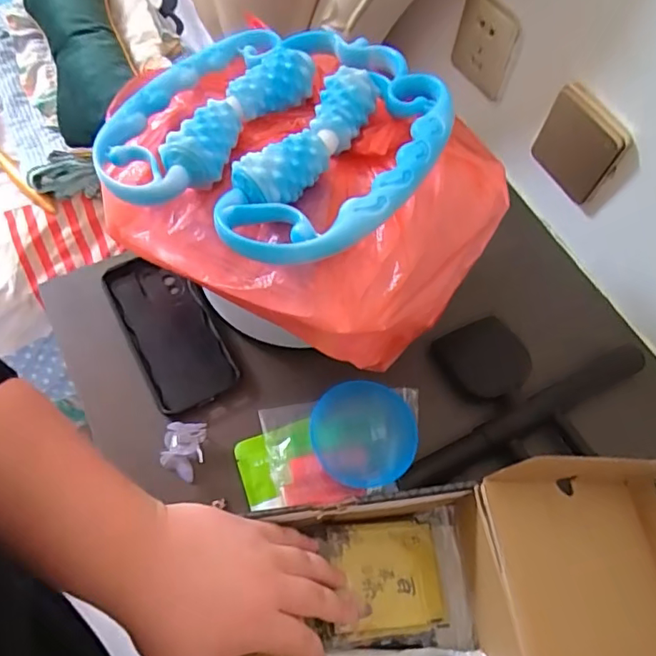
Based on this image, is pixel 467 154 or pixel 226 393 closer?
pixel 467 154

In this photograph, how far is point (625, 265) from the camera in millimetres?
826

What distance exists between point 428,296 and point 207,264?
158 mm

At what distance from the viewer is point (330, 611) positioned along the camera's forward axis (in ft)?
1.119

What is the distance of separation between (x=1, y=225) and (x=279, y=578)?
0.725 metres

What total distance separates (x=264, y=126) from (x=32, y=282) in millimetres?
567

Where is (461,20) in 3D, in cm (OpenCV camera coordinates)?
(14.6, -33.6, 59.2)

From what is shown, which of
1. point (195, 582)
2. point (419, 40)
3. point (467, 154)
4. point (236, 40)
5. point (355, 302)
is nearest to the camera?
point (195, 582)

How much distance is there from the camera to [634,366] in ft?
1.698

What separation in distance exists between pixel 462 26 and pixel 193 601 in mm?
603

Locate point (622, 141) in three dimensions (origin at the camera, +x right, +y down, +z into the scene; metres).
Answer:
(0.260, -0.166, 0.480)

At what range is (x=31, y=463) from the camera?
0.282 meters

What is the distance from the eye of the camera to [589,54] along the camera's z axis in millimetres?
534

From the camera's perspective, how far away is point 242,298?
376mm

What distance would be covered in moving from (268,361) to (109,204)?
0.193 metres

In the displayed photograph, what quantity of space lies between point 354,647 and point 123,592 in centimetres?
18.1

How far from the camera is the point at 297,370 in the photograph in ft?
1.646

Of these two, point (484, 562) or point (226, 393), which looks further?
point (226, 393)

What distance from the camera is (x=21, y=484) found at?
0.901 ft

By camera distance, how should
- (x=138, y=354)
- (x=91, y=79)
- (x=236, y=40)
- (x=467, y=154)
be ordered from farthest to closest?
(x=91, y=79) → (x=138, y=354) → (x=236, y=40) → (x=467, y=154)

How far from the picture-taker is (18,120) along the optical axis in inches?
34.47

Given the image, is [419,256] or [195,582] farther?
[419,256]

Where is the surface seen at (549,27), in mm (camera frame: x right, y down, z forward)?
(211, -285, 515)
